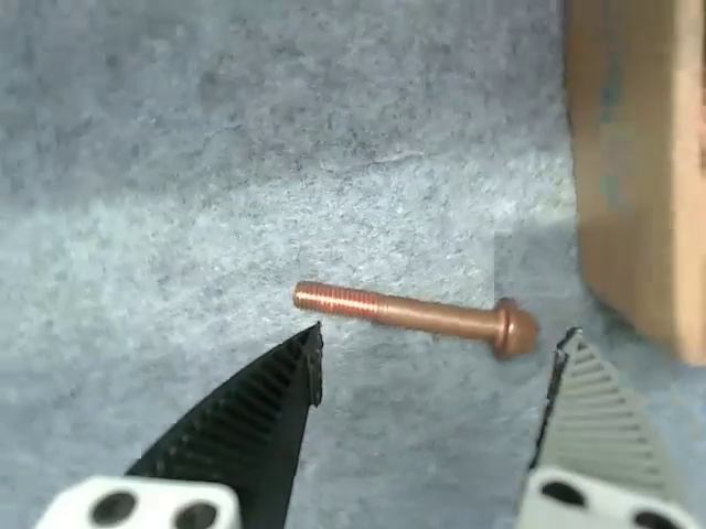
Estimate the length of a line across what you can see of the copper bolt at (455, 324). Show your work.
Physical size: about 7.3 cm
Edges: (311, 311), (538, 332)
Apparent size = sqrt((538 - 311)^2 + (332 - 311)^2) = 228 px
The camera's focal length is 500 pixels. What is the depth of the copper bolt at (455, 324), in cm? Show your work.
Distance = focal length * physical size / apparent size = 500 * 7.3 / 228 = 16.0 cm
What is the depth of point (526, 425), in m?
0.177
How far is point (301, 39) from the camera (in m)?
0.136
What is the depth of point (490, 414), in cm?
17.6
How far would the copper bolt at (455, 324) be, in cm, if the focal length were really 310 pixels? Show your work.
Distance = focal length * physical size / apparent size = 310 * 7.3 / 228 = 9.9 cm
